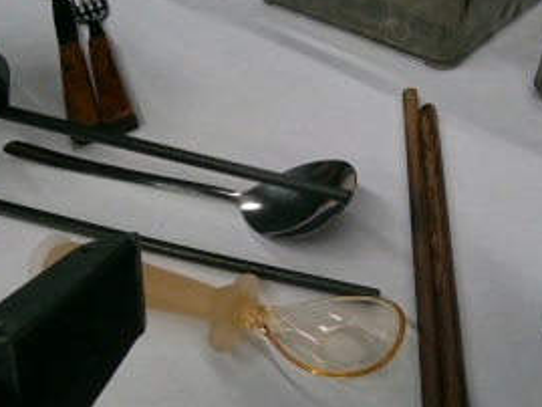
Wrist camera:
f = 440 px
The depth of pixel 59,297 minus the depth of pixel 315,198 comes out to -8.6 cm.
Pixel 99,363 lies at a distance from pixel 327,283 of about 8.7 cm.
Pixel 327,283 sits 14.5 cm from the camera.
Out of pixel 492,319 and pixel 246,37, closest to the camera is pixel 492,319.
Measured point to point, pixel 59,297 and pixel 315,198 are 9.9 cm apart.
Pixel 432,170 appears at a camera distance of 16.6 cm.
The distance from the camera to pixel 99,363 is 7.1 cm.
